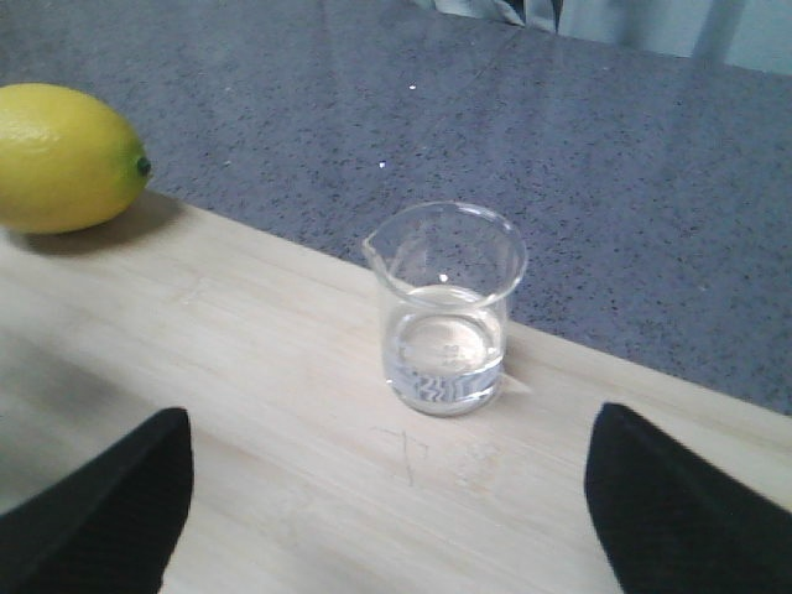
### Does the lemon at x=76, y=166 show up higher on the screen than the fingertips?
Yes.

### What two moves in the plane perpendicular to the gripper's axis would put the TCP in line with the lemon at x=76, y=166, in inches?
Shift 5.2 inches to the left and 1.1 inches up.

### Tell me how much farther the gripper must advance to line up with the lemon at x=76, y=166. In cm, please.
I'd say 15.6 centimeters.

